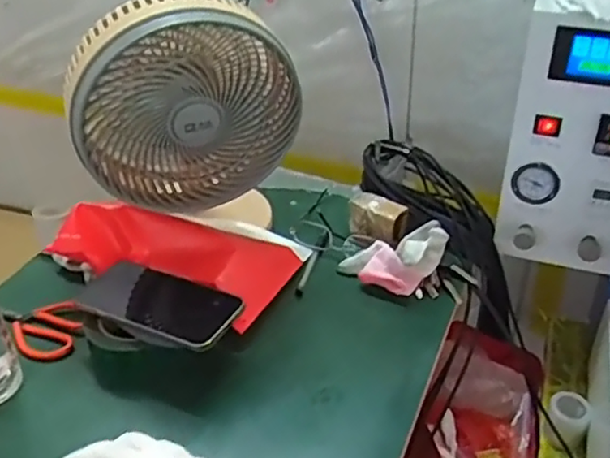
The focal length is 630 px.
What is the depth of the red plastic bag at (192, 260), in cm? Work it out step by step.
Endpoints: (70, 211), (276, 296)
Physical size: about 25.1 cm
Size in pixels = sqrt((276 - 70)^2 + (296 - 211)^2) = 223 px
Depth = focal length * physical size / size in pixels = 630 * 25.1 / 223 = 70.9 cm
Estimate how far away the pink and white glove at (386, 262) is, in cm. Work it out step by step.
Endpoints: (339, 272), (448, 233)
Physical size: about 13.6 cm
Size in pixels = sqrt((448 - 339)^2 + (272 - 233)^2) = 116 px
Depth = focal length * physical size / size in pixels = 630 * 13.6 / 116 = 73.9 cm
